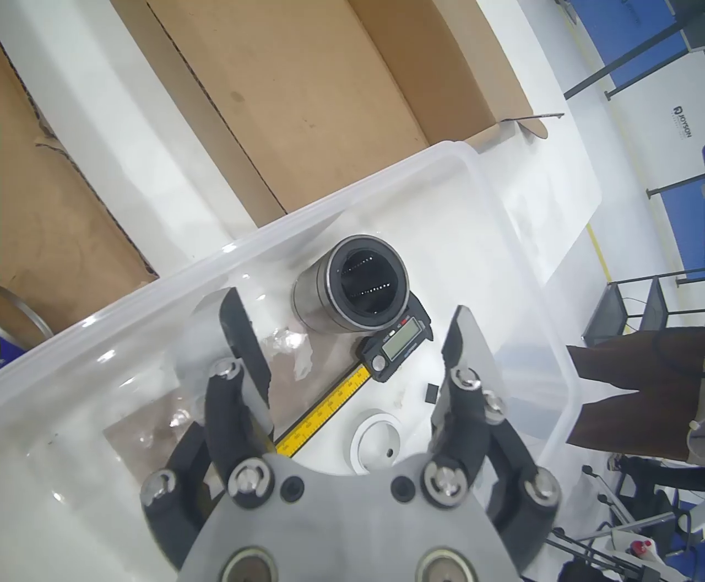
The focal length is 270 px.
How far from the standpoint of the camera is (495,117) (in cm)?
21.6

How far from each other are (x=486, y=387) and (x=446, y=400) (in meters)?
0.01

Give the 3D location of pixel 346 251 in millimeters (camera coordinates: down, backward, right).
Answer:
(-26, -136, 0)

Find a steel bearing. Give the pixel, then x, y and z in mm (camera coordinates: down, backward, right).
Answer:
(313, 301), at (-1, -149, -19)

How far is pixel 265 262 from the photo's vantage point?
0.18 m

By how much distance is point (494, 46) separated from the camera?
1.134ft

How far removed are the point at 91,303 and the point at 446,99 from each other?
31.1 cm

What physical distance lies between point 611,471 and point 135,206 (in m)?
3.10

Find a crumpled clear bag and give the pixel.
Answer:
(158, 420)

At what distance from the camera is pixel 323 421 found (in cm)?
18.6

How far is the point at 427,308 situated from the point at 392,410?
9.7 cm

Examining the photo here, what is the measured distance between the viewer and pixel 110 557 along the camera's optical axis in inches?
5.05

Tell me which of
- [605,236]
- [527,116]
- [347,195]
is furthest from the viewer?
[605,236]

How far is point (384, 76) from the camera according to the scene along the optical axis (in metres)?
0.25

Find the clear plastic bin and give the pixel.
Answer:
(479, 182)

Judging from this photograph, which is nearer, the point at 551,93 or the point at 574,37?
the point at 551,93

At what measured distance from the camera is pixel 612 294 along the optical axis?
6.391ft

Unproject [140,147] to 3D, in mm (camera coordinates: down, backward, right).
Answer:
(-96, -154, -128)

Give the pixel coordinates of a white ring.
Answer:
(377, 440)

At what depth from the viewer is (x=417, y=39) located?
0.22 metres

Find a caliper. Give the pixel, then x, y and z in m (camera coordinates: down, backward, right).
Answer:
(400, 341), at (0.032, -0.213, 0.043)

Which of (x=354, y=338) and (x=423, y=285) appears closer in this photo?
(x=354, y=338)
